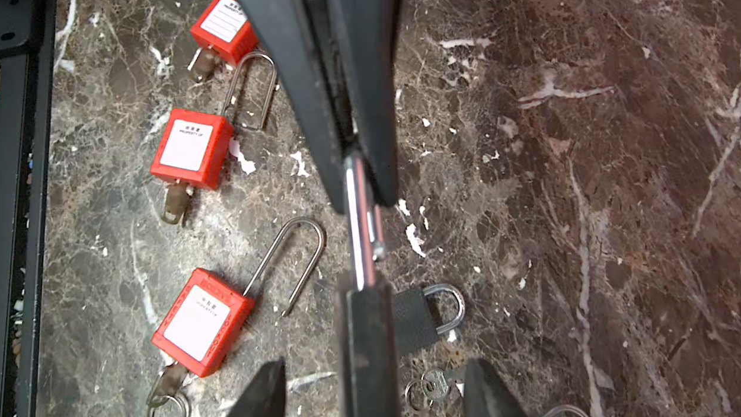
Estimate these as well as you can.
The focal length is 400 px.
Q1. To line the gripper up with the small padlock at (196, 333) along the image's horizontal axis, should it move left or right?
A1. left

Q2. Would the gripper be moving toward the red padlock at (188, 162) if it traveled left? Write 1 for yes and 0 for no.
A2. 1

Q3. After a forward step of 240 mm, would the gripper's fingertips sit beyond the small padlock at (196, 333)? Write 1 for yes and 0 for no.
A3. 1

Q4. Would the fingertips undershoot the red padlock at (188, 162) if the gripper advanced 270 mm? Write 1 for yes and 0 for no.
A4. 0

